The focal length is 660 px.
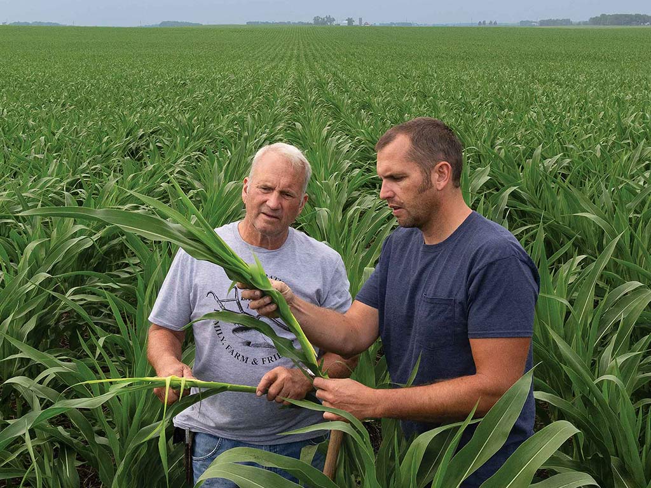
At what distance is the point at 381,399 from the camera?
150 cm

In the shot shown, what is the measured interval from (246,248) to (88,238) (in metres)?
1.68

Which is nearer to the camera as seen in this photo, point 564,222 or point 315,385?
point 315,385

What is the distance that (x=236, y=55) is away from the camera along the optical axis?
30609mm

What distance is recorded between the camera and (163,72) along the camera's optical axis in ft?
62.5

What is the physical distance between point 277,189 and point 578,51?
3594 cm

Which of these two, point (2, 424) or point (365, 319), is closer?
point (365, 319)

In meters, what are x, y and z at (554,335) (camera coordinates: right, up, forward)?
(0.68, -0.27, 1.97)

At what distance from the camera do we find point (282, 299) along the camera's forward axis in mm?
1379

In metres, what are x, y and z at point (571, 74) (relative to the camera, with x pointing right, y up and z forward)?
(6.91, 4.75, 18.58)

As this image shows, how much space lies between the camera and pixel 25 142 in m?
6.32

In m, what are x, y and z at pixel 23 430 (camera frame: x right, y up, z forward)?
(-0.75, -0.46, 1.64)

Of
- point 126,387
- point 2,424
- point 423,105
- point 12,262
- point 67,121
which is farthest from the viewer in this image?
point 423,105

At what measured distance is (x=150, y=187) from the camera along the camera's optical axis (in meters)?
4.66

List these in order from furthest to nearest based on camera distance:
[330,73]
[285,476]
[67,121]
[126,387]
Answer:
[330,73] → [67,121] → [285,476] → [126,387]

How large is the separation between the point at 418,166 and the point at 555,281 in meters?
1.70

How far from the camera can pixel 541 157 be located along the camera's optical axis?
19.4 ft

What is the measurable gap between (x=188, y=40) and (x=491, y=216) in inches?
1946

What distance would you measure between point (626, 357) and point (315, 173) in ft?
10.8

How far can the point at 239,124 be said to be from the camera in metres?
8.29

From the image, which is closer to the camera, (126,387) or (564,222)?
(126,387)

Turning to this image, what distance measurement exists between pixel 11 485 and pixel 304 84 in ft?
44.9

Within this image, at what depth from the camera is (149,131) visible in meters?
7.79
